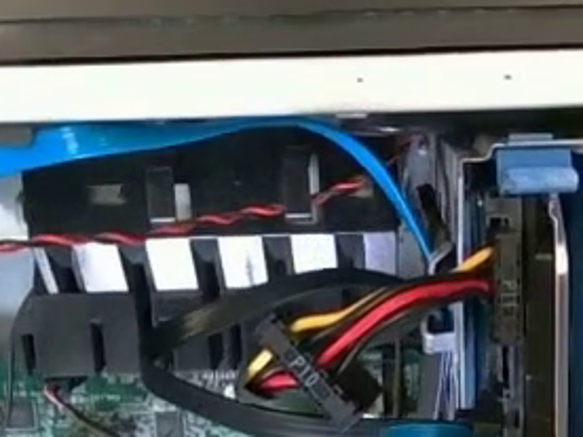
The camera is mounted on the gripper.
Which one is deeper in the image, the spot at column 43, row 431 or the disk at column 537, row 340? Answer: It would be the spot at column 43, row 431.
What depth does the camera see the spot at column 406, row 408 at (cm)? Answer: Maybe 26.0 centimetres.
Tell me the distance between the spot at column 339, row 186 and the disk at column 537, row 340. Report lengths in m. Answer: 0.073 metres or so.
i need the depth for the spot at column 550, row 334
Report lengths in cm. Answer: I'd say 18.1 centimetres.
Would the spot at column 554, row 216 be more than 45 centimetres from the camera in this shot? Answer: no
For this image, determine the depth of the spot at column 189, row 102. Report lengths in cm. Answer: Looks like 16.5 centimetres.
